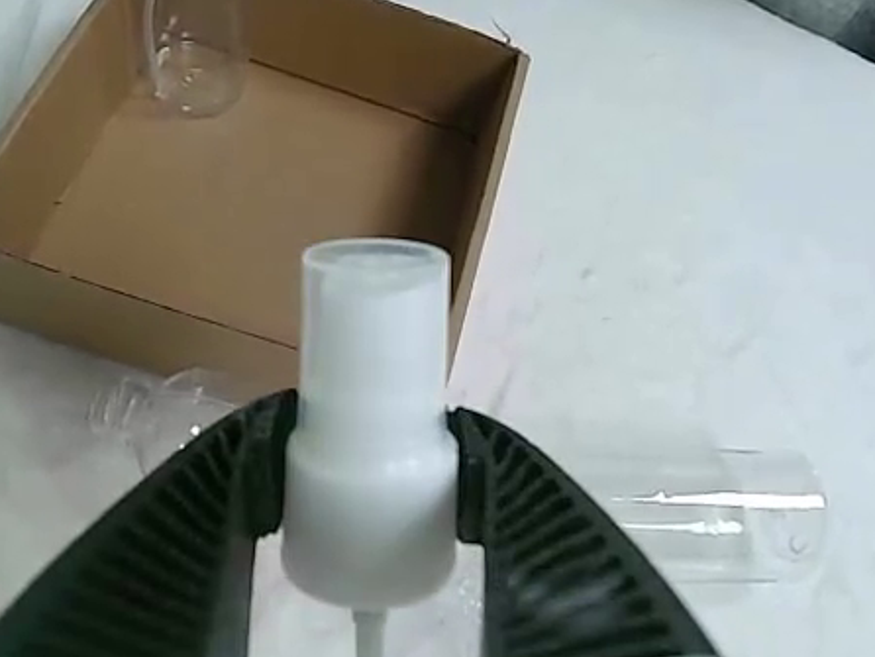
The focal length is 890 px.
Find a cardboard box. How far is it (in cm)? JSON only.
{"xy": [136, 234], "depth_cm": 32.4}
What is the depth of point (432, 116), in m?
0.372
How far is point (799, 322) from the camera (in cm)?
36.1
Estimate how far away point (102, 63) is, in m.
0.320
